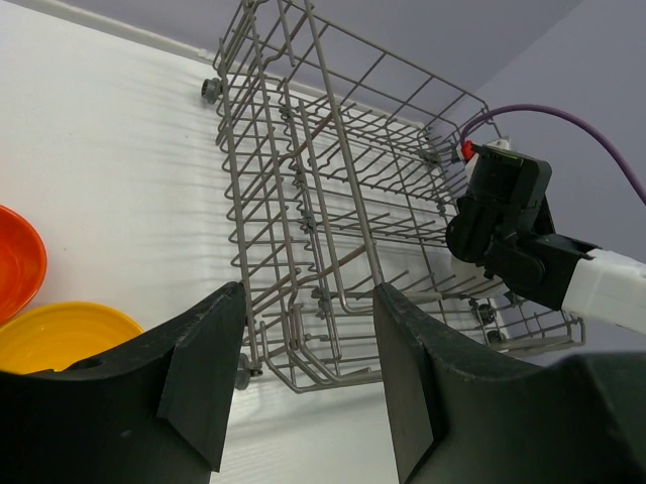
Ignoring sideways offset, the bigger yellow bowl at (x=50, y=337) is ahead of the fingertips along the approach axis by 0.054 m.
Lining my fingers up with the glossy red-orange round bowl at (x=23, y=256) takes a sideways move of 0.232 m to the left.
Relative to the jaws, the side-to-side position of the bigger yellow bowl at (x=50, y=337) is 0.204 m to the left.
